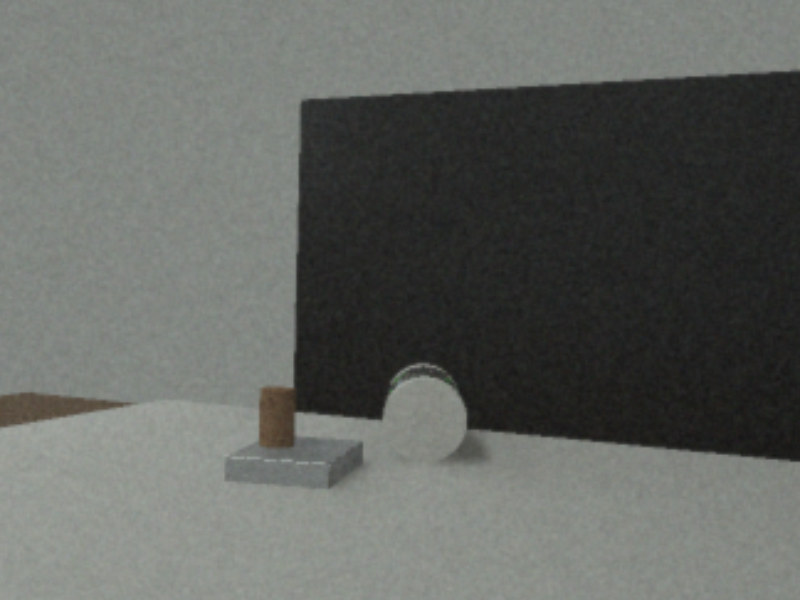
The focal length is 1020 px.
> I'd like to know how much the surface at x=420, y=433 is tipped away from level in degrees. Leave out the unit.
90
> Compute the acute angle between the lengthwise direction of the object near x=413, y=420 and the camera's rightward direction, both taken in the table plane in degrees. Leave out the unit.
89
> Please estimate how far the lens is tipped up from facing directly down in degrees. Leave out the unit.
88
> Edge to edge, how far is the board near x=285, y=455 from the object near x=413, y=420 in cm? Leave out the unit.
1.9
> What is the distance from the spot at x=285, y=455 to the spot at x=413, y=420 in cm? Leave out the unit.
11.0
